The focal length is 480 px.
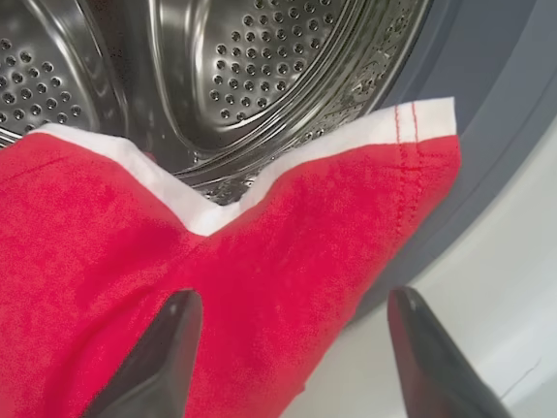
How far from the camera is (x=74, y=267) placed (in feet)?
0.534

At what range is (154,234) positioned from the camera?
0.174 m

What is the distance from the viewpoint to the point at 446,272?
0.187m

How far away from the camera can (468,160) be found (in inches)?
6.47

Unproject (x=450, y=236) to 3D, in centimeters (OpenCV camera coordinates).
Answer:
(6.6, 1.1, 17.8)

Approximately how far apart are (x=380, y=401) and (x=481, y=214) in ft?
0.324

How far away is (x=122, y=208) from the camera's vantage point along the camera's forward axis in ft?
0.566

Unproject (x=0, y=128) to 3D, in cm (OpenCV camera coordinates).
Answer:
(-27.5, -7.9, 48.4)

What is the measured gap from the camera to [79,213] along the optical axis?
16.9 centimetres

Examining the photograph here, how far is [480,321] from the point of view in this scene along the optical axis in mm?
191

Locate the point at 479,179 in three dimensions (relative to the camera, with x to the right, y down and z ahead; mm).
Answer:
(72, -10, 168)

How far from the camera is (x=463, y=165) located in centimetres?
16.5

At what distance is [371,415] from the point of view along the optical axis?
0.215 metres
